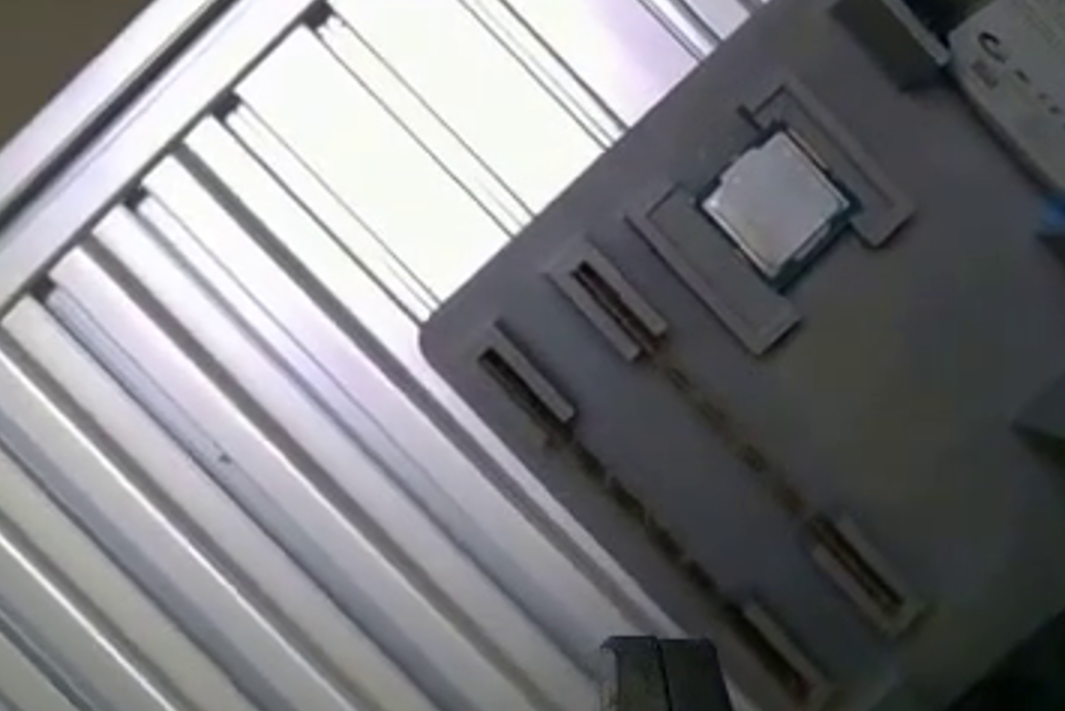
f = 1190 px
Operator: Is the width of the small square processor chip smaller than 5 centimeters? Yes or no?
Robot: yes
Operator: Give the horizontal direction the small square processor chip has to move in to be centred in the image.
Robot: left
